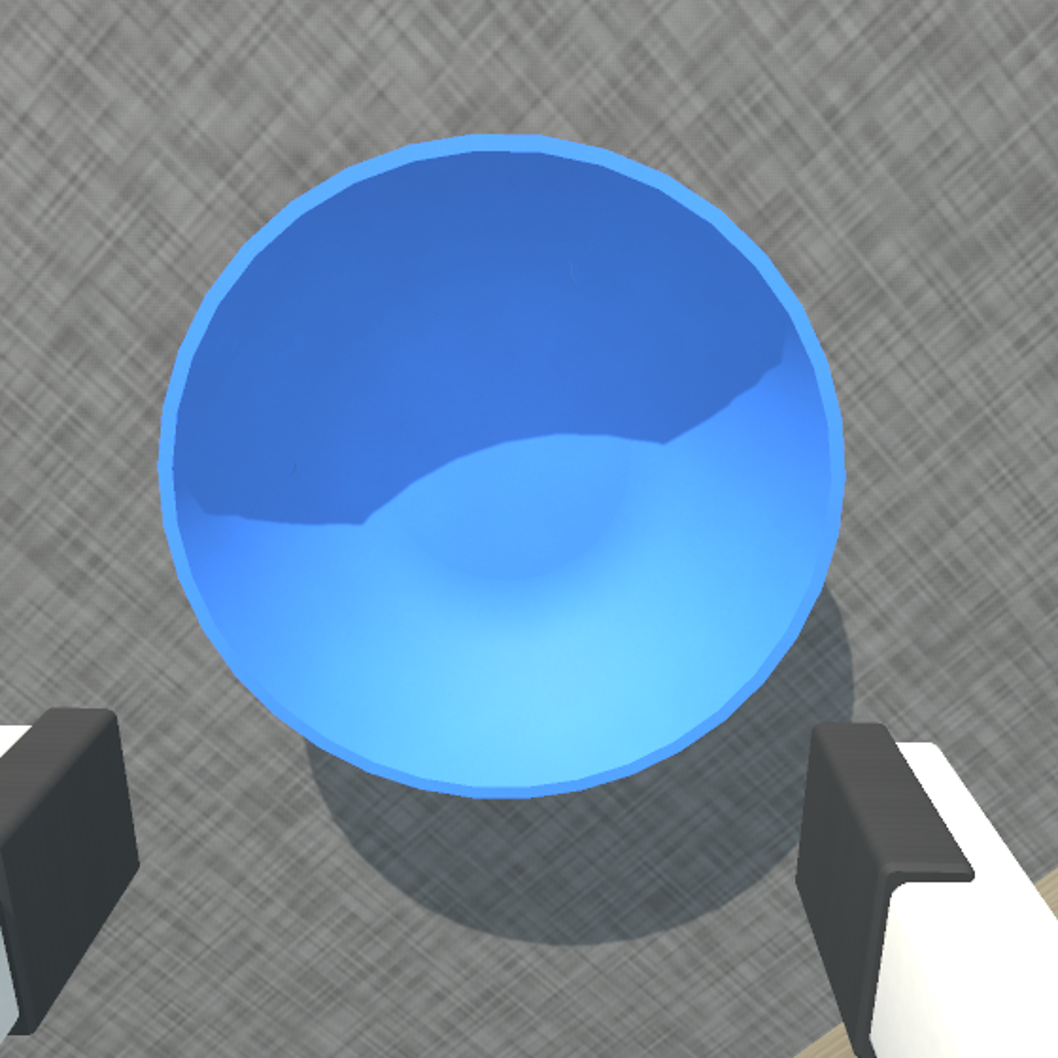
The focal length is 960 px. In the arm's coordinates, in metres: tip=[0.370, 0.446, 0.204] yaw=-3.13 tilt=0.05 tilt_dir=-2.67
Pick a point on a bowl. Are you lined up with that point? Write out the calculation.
Bowl: pixel (501, 465)
Where the gripper would land: (492, 478)
Offset right in the picture ≈ 0.002 m
Offset up in the picture ≈ 0.003 m
Picture right, in the arm's axes = (cos(yaw), sin(yaw)) = (cos(-3.13), sin(-3.13)) = (-1.000, -0.012)
Picture up, in the arm's axes = (-sin(yaw), cos(yaw)) = (0.012, -1.000)
Move = offset right · picture right + offset up · picture up = 0.002 · (-1.000, -0.012) + 0.003 · (0.012, -1.000) = (-0.002, -0.003) m
Target = tip + move = (0.370, 0.446) + (-0.002, -0.003) = (0.368, 0.443) m
Distance to move = √((-0.002)² + (-0.003)²) = 0.004 m
Lined up (within 0.02 m)? 0.004 < 0.02, so yes
